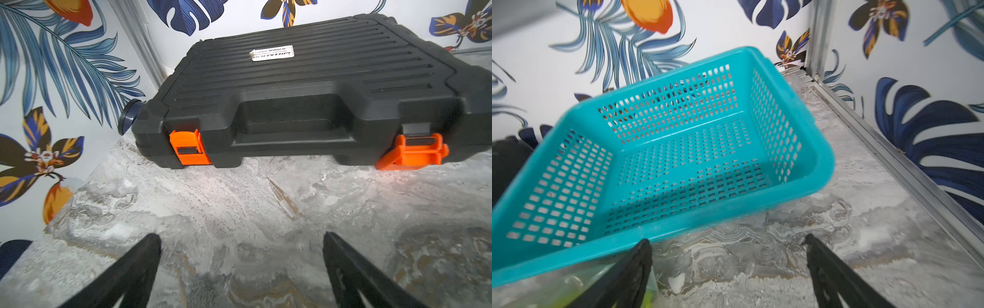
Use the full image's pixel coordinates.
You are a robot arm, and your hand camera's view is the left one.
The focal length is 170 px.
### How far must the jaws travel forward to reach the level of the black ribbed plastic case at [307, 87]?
Approximately 13.0 centimetres.

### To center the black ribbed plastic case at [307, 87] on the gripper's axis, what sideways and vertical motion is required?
6.9 centimetres right and 5.6 centimetres up to line up with the black ribbed plastic case at [307, 87].

